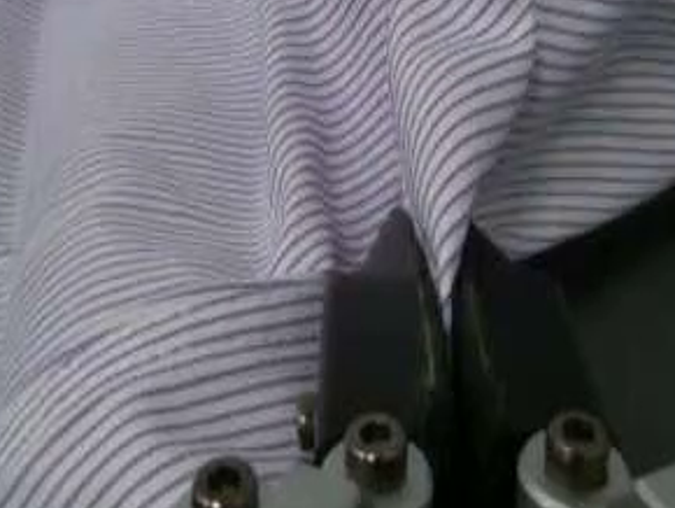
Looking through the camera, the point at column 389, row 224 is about 13.2 cm away.
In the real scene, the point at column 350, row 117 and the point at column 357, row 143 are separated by 0.4 cm, point to point.
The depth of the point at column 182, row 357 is 12.4 cm.
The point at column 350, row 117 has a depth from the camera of 14.5 cm.
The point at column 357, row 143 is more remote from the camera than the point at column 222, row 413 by 2.0 cm.
